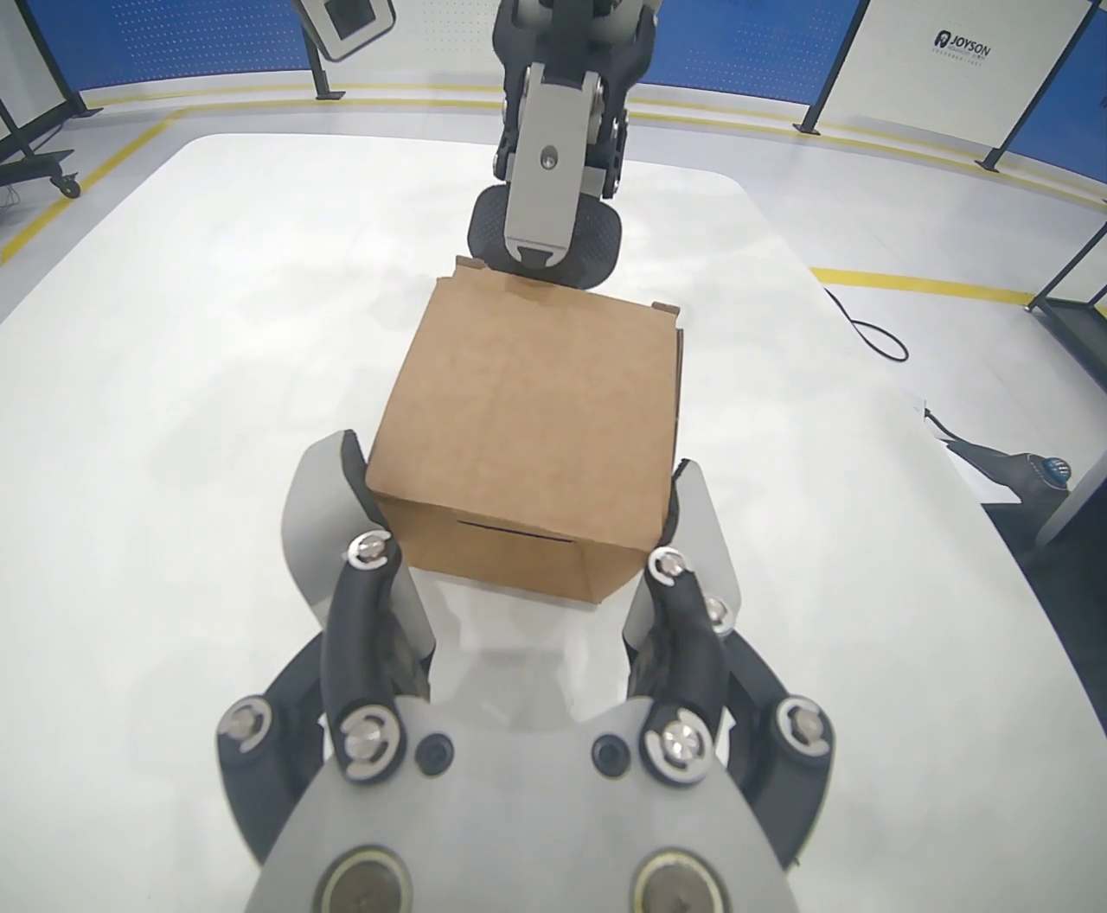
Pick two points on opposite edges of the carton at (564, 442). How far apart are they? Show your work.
True size ~ 8.0 cm
Endpoints: (389, 401), (673, 468)
Apparent size = sqrt((673 - 389)**2 + (468 - 401)**2) = 292 px
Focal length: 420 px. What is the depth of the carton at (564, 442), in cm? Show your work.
Depth = focal length * true size / apparent size = 420 * 8.0 / 292 = 11.5 cm
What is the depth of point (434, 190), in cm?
36.7
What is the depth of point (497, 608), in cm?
16.7
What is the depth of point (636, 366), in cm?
12.5
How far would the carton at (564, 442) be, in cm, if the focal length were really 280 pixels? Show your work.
Depth = focal length * true size / apparent size = 280 * 8.0 / 292 = 7.7 cm
